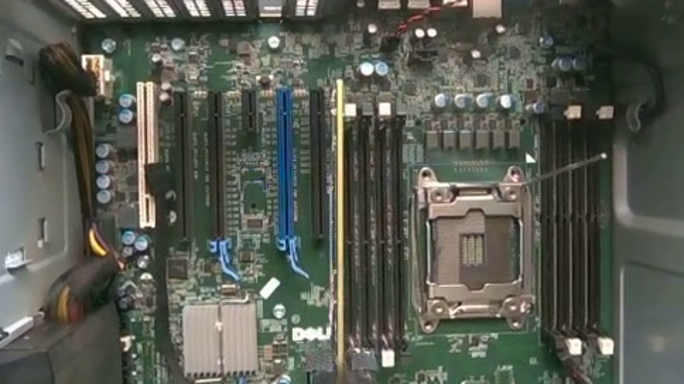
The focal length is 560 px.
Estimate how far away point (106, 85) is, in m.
0.325
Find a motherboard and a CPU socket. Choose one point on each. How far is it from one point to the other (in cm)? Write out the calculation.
Motherboard: at (354, 160), depth ≈ 34.2 cm
CPU socket: at (469, 233), depth ≈ 34.5 cm
Gap in the image plane ≈ 8.6 cm
Depth gap = 34.5 − 34.2 = 0.3 cm
Total distance = √(gap in the image plane² + depth gap²) = √(8.6² + 0.3²) = 8.6 cm
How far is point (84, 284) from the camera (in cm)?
27.3
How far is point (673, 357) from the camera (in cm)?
30.2
